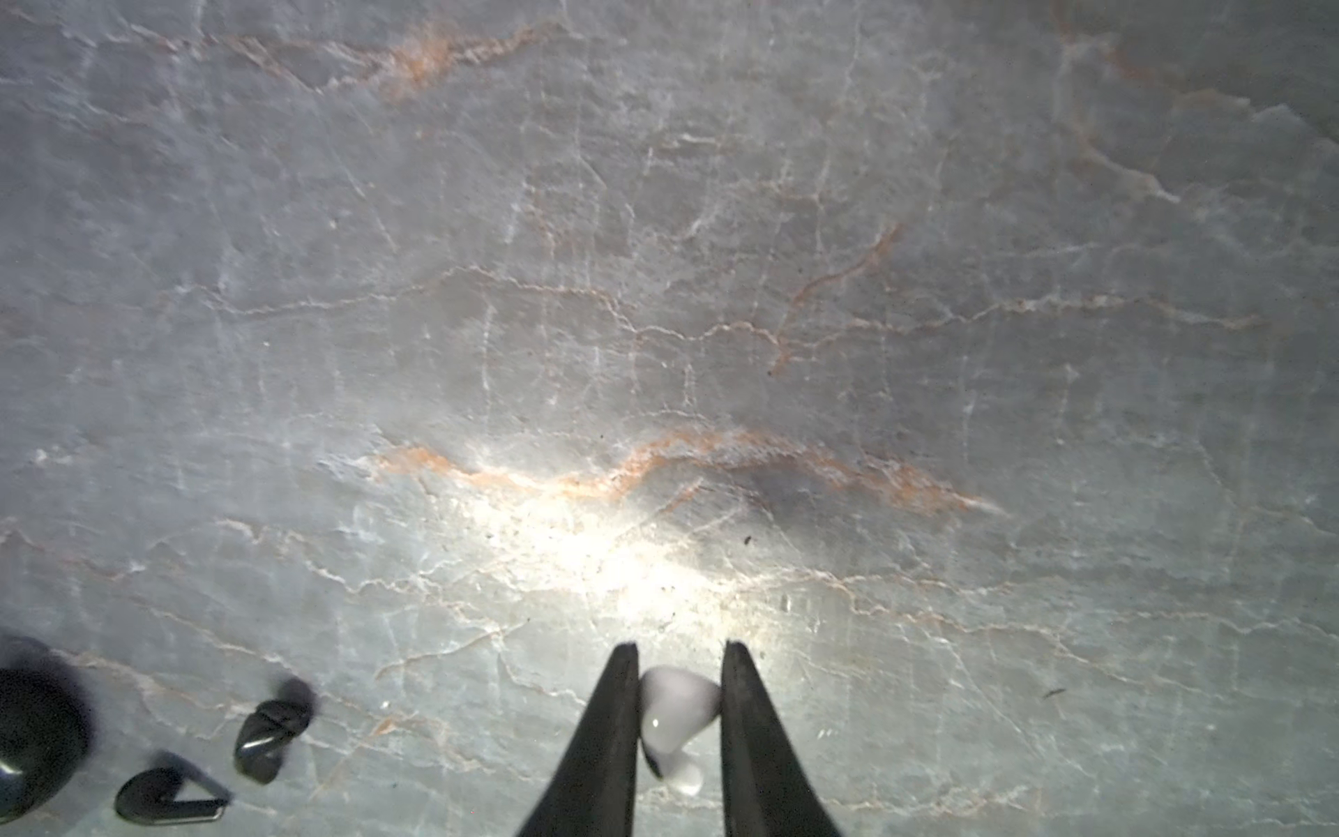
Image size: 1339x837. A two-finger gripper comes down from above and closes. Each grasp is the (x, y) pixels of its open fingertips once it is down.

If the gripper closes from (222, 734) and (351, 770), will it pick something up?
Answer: Yes

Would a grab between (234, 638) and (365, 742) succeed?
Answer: No

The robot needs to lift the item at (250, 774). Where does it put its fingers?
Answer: [[248, 691], [309, 752]]

